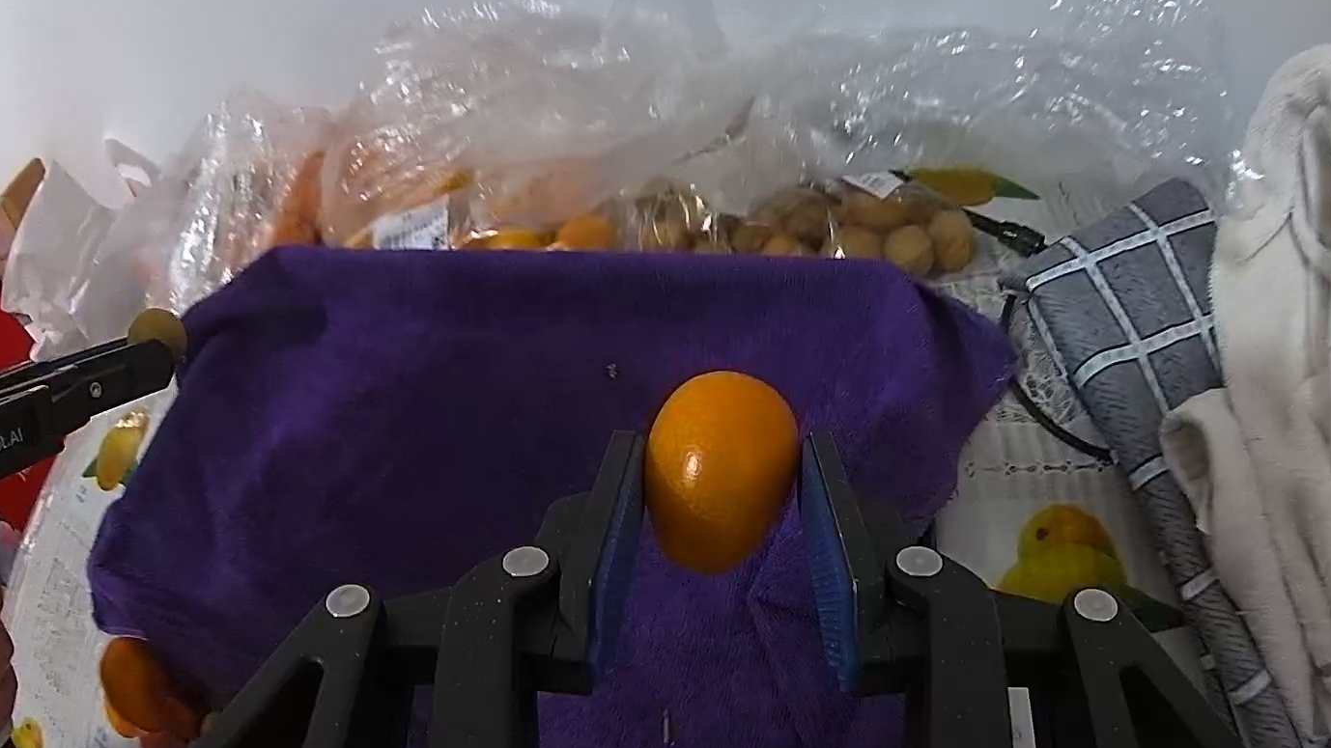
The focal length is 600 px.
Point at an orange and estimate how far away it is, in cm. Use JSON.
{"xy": [722, 444], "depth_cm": 10.8}
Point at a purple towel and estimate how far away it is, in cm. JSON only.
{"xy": [384, 418], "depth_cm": 22.3}
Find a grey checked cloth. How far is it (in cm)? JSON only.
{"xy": [1115, 296], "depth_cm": 18.9}
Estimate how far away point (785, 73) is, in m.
0.216
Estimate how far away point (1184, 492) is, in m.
0.139
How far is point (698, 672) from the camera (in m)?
0.149
